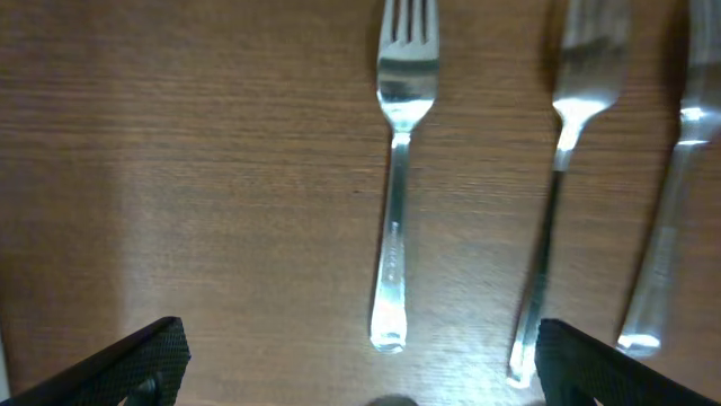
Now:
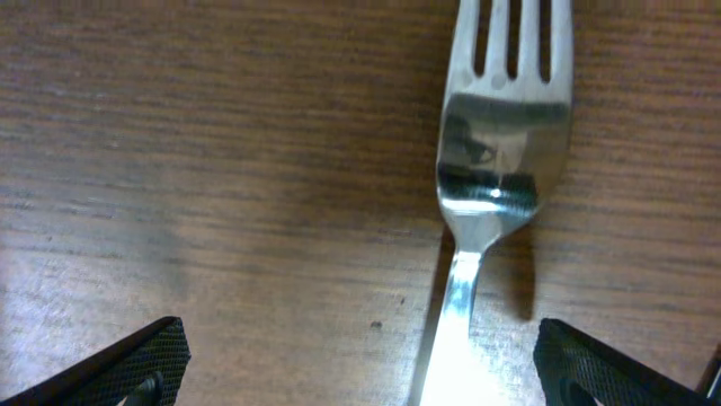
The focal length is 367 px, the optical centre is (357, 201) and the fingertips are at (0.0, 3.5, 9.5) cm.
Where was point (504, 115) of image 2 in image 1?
[409, 63]
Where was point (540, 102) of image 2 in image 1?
[422, 58]
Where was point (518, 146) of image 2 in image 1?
[417, 77]
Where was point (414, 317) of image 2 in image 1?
[377, 186]
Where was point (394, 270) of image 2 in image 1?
[363, 156]
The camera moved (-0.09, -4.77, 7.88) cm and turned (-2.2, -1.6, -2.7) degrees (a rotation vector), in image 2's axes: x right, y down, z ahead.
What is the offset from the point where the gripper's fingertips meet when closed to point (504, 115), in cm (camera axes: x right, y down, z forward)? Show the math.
In image 1: (409, 63)
Lens distortion: small
Corrected for the turn = (409, 63) rotated by (2.2, 1.6, 2.7) degrees = (427, 49)
Parallax in x = 427 - 504 = -77 px
Pixels from centre = 427 - 357 = 70 px
Depth = (focal length · move right - pixels from centre · move ahead) / parallax = (367 · (-0.09) - 70 · 7.88) / (-77) = (-33.03 - 551.6) / (-77) = -584.63 / (-77) = 7.6 cm
Right of the camera = (x - centre x) · depth / focal length = (504 - 357) · 7.6 / 367 = 3.0 cm
Down from the camera = (y - centre y) · depth / focal length = (115 - 201) · 7.6 / 367 = -1.8 cm
Offset = (right, down, depth) - fingertips = (3.0, -1.8, 7.6) - (0.0, 3.5, 9.5) = (3.0, -5.3, -1.9) cm
Between the fingers? no
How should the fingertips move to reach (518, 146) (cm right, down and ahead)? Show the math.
In image 1: (417, 77)
Lens distortion: small
Corrected for the turn = (417, 77) rotated by (2.2, 1.6, 2.7) degrees = (435, 64)
Parallax in x = 435 - 518 = -83 px
Pixels from centre = 435 - 357 = 78 px
Depth = (focal length · move right - pixels from centre · move ahead) / parallax = (367 · (-0.09) - 78 · 7.88) / (-83) = (-33.03 - 614.64) / (-83) = -647.67 / (-83) = 7.8 cm
Right of the camera = (x - centre x) · depth / focal length = (518 - 357) · 7.8 / 367 = 3.4 cm
Down from the camera = (y - centre y) · depth / focal length = (146 - 201) · 7.8 / 367 = -1.2 cm
Offset = (right, down, depth) - fingertips = (3.4, -1.2, 7.8) - (0.0, 3.5, 9.5) = (3.4, -4.7, -1.7) cm
Between the fingers? no
